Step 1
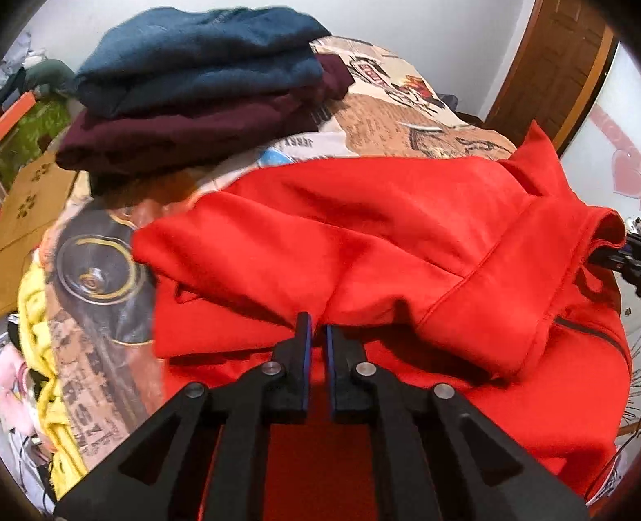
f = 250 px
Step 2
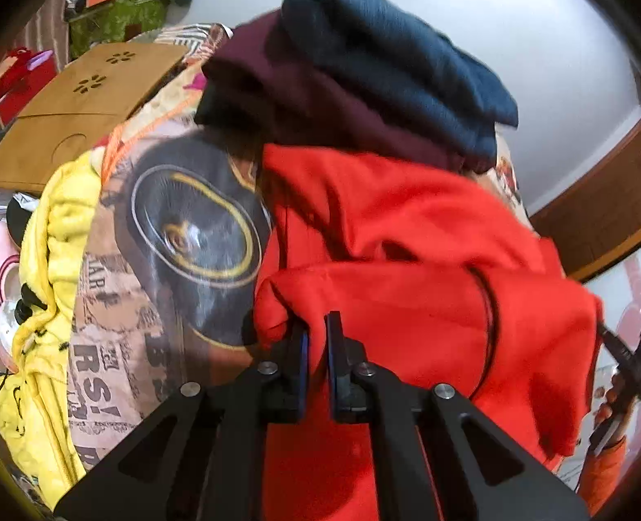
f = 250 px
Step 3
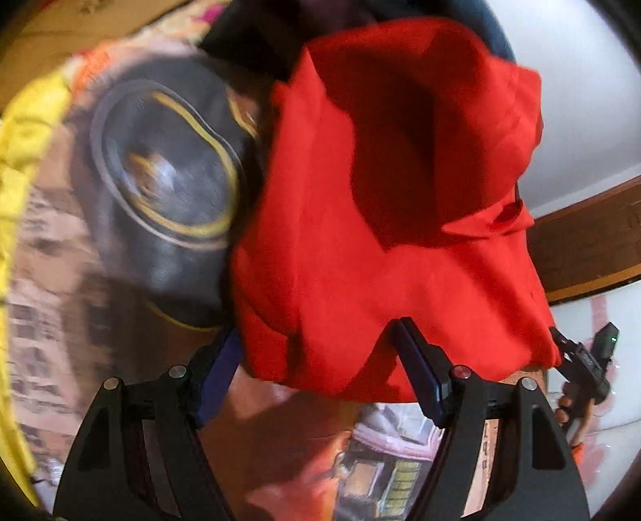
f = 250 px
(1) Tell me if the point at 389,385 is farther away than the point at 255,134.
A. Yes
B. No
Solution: B
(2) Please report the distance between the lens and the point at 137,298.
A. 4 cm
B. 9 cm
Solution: B
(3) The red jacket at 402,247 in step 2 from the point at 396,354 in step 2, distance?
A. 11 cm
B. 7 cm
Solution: B
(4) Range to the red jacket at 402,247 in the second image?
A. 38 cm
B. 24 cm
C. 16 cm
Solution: C
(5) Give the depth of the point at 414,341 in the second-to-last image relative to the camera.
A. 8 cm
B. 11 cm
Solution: B
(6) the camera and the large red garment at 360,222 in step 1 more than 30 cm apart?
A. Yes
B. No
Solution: B
